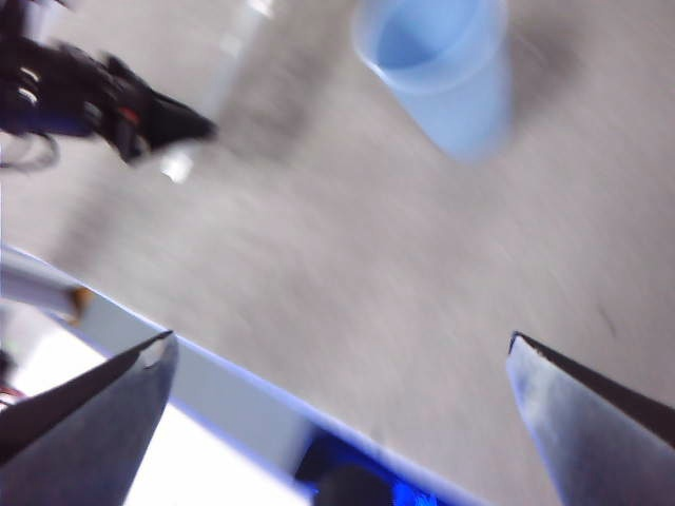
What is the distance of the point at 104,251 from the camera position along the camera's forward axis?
505 mm

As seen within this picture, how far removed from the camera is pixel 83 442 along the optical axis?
81 millimetres

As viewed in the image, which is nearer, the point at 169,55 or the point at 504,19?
the point at 504,19

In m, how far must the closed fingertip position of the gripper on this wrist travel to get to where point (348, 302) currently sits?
0.23

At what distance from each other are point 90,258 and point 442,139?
1.288ft

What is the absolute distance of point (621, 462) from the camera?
3.22 inches

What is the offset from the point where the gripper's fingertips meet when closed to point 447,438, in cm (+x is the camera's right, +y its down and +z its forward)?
(6.4, 9.1, 16.5)

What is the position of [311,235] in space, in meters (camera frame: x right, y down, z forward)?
(-0.029, -0.013, 0.397)

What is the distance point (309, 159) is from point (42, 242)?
0.36 meters

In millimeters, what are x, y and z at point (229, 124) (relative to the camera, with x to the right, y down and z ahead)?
(-119, -129, 485)

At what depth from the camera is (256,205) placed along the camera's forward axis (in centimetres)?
43.4

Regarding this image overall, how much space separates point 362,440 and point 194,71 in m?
0.44

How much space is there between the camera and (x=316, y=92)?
44.8 cm

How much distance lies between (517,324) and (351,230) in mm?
145

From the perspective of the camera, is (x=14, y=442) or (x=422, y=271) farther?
(x=422, y=271)

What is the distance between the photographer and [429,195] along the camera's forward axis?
36.2cm

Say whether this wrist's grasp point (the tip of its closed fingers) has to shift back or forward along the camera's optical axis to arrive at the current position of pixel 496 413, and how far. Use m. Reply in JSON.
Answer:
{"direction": "forward", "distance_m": 0.158}

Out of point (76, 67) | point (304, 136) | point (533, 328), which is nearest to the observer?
point (533, 328)

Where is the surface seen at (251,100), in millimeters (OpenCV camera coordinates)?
(-96, -153, 483)

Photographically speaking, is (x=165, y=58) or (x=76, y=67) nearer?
(x=76, y=67)

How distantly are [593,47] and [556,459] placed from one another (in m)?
0.34

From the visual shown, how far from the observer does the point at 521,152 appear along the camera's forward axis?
1.121 ft

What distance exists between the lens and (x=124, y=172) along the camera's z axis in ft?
1.76

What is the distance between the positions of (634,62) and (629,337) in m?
0.19

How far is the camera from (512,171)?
340 millimetres

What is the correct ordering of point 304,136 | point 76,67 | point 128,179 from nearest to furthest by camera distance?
point 76,67 < point 304,136 < point 128,179

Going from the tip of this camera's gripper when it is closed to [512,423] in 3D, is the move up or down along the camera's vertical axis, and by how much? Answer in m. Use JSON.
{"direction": "down", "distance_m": 0.077}
